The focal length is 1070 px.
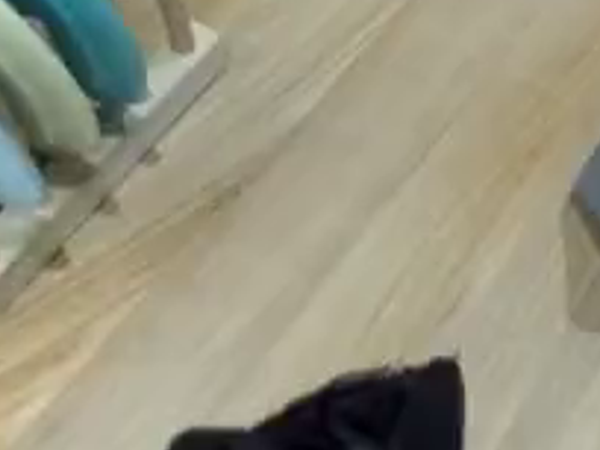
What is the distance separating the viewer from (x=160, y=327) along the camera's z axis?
0.351 meters

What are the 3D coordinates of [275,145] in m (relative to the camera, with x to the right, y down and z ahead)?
(-0.008, -0.028, 0.388)

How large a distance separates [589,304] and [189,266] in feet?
0.436

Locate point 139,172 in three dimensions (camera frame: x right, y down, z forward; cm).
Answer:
(-5.4, -1.8, 38.5)

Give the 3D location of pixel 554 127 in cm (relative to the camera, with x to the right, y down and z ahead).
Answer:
(9.3, -3.6, 38.7)

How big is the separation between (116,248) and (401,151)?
10.3 cm

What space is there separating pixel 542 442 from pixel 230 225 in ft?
0.421

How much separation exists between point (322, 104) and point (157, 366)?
11.6 cm

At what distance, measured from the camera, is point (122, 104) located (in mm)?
360

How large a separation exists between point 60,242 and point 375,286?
0.104 meters

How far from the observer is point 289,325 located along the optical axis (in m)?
0.348

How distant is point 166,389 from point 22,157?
8.2cm

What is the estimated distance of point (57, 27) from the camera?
0.319m

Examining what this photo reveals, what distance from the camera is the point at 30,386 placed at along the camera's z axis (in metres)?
0.342

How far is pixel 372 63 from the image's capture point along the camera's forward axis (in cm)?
40.8

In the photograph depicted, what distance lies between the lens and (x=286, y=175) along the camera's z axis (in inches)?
15.02

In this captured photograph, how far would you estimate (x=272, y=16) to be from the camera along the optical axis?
42.3 cm

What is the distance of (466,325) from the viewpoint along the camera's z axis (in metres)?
0.344
